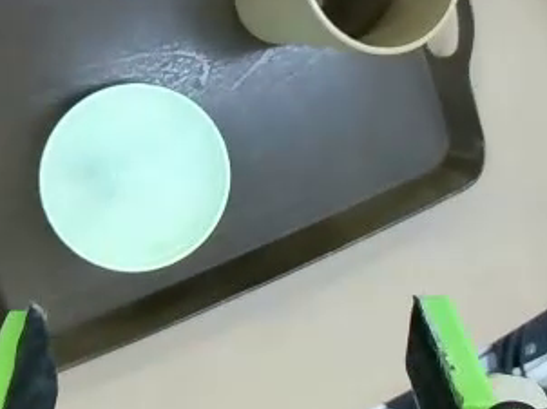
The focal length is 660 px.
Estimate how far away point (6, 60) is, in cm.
40.9
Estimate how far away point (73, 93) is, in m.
0.42
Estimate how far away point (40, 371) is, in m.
0.13
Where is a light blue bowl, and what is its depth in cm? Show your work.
Position in the image: (134, 161)
Endpoints: (40, 178), (229, 178)
Apparent size = 229 - 40 = 189 px
True size ≈ 11.5 cm
Distance = focal length · true size / apparent size = 660 · 11.5 / 189 = 40.2 cm
